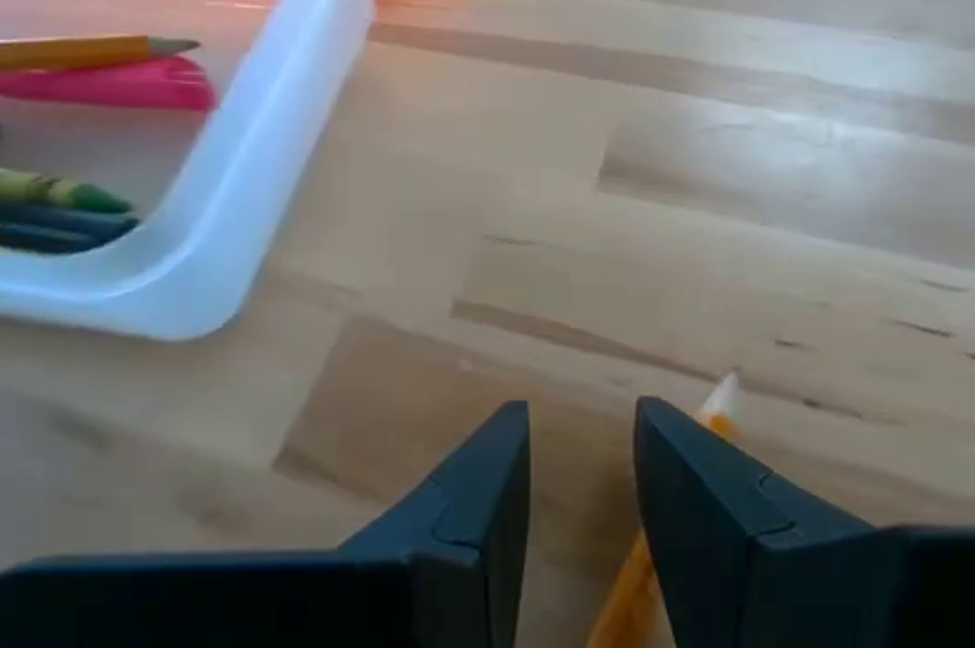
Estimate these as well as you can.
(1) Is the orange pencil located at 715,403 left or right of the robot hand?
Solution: right
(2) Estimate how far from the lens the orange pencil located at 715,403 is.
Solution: approx. 11.9 centimetres
